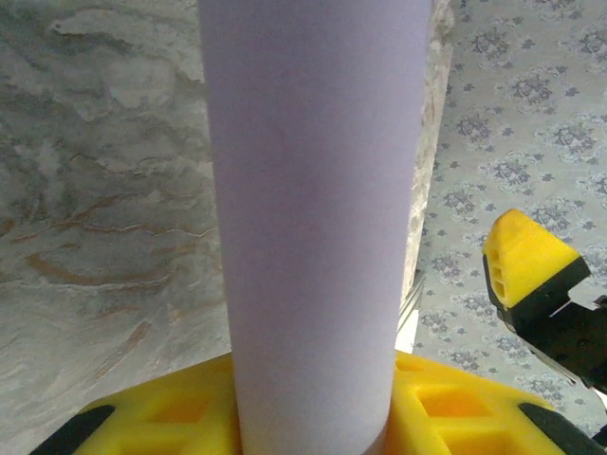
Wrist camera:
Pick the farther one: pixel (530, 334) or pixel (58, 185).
Pixel (530, 334)

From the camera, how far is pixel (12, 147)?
Approximately 9.1 centimetres

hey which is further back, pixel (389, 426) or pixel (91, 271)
Pixel (91, 271)

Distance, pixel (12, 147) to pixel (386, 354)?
Approximately 10.0 centimetres

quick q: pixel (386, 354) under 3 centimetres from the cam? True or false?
False

